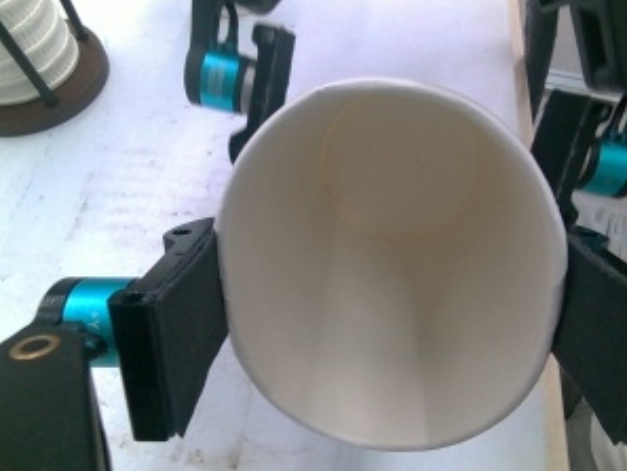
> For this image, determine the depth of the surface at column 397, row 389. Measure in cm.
12
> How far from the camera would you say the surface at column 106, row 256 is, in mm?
261
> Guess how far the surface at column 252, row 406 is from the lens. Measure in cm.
22
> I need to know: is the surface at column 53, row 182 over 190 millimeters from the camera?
Yes.
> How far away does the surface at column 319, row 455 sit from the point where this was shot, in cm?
21
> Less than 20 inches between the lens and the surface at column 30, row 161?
Yes.
